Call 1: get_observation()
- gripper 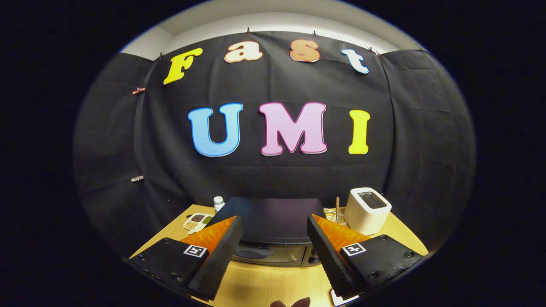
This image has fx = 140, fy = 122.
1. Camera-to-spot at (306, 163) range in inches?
30.0 inches.
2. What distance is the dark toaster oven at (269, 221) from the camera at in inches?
13.0 inches.
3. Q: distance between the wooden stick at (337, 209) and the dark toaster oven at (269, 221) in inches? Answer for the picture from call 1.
13.2 inches.
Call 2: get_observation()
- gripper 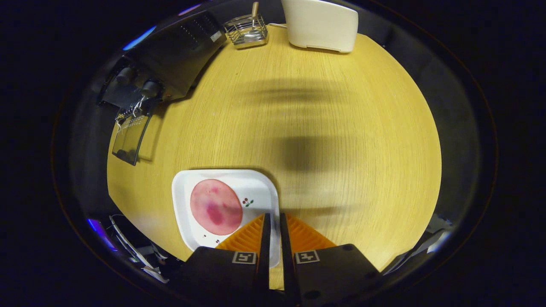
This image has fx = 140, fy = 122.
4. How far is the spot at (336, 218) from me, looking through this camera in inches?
5.5 inches.
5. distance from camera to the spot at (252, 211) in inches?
6.0 inches.
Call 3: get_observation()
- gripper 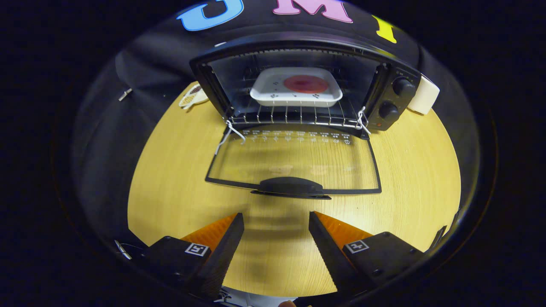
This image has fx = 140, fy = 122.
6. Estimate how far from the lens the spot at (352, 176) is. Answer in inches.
8.5 inches.
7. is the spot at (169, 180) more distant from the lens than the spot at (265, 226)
Yes.
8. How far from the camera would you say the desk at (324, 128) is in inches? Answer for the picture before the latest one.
5.9 inches.
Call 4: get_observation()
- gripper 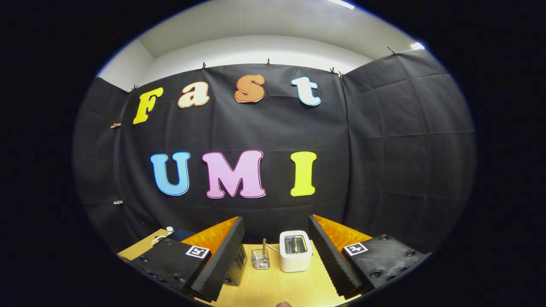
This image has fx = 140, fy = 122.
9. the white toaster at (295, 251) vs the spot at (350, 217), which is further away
The spot at (350, 217).
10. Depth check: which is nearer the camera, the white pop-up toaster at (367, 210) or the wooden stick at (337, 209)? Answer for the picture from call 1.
The white pop-up toaster.
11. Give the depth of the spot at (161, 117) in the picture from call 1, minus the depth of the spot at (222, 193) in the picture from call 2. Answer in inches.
19.1 inches.
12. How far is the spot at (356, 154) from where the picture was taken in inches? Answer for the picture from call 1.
30.2 inches.
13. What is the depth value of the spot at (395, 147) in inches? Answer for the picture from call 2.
5.1 inches.
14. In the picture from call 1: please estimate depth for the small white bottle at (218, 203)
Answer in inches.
19.3 inches.
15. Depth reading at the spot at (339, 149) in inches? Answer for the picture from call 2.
5.7 inches.
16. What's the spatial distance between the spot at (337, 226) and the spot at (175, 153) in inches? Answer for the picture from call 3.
14.5 inches.
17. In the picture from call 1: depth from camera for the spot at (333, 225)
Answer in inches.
4.2 inches.
